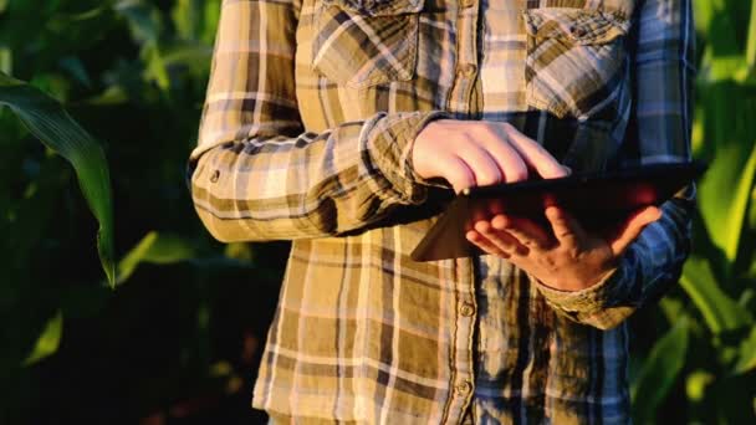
Measured from the camera, the tablet computer is 1.70 meters away.
The shirt pocket seen at 576,61 is at a depth of 2.03 meters.
Relative to the camera, the spot at pixel 683,210 sits at a depth of 2.10 meters.
The spot at pixel 542,124 appears at a camera distance of 2.00 meters.
From the lens, the spot at pixel 572,301 is about 1.94 meters away.
